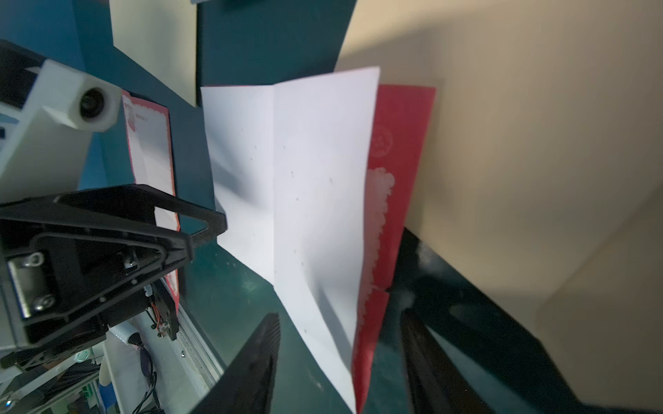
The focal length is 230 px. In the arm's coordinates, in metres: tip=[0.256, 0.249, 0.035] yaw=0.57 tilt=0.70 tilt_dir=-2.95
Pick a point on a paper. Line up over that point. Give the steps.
Paper: at (153, 25)
Spot straight below the gripper: (357, 303)
Gap right in the image ≈ -0.220 m
Gap up in the image ≈ 0.162 m
Image right, in the arm's axes = (cos(yaw), sin(yaw)) = (cos(0.57), sin(0.57)) = (0.842, 0.540)
Image up, in the arm's axes = (-sin(yaw), cos(yaw)) = (-0.540, 0.842)
Move = gap right × image right + gap up × image up = -0.220 × (0.842, 0.540) + 0.162 × (-0.540, 0.842) = (-0.273, 0.018) m
New position = tip + move = (0.256, 0.249) + (-0.273, 0.018) = (-0.017, 0.267) m
Distance to move = √((-0.273)² + 0.018²) = 0.274 m
Lined up to begin with (within 0.02 m)? 0.274 ≥ 0.02, so no
